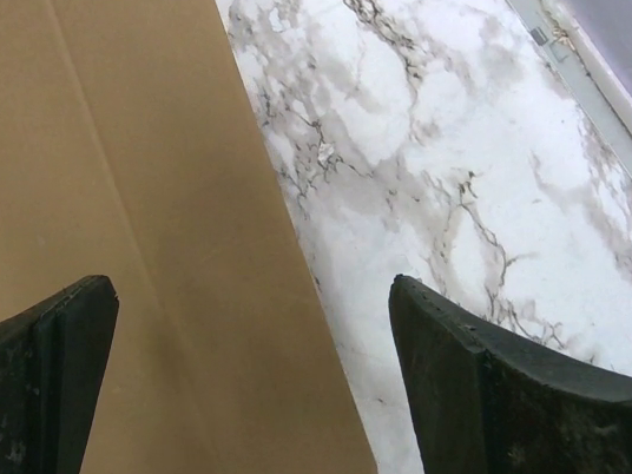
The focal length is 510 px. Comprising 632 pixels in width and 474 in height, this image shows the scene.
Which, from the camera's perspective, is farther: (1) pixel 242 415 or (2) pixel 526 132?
(2) pixel 526 132

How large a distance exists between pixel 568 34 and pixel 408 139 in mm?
121

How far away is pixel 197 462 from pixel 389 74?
0.230 metres

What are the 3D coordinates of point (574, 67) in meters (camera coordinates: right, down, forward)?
(0.153, -0.101, 0.314)

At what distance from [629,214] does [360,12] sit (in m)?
0.193

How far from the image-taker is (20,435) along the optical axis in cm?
9.0

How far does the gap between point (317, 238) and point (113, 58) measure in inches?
5.79

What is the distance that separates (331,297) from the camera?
0.926ft

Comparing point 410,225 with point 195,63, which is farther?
point 410,225

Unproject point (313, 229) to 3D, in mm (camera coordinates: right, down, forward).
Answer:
(-2, -4, 286)

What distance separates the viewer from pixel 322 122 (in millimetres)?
295

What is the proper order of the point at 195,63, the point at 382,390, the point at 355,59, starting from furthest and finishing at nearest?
1. the point at 355,59
2. the point at 382,390
3. the point at 195,63

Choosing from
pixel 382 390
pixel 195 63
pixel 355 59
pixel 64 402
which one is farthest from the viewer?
pixel 355 59

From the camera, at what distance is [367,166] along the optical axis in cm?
29.4

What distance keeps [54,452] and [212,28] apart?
0.447 feet

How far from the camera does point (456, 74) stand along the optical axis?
307 mm

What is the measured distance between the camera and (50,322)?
4.02 inches

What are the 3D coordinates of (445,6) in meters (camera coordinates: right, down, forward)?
(0.077, -0.140, 0.312)

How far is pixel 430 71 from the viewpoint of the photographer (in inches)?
12.03

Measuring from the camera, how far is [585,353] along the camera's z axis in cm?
29.1

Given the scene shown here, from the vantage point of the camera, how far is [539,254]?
0.296 m

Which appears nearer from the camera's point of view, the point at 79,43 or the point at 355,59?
the point at 79,43

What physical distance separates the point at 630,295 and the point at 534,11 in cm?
17.5
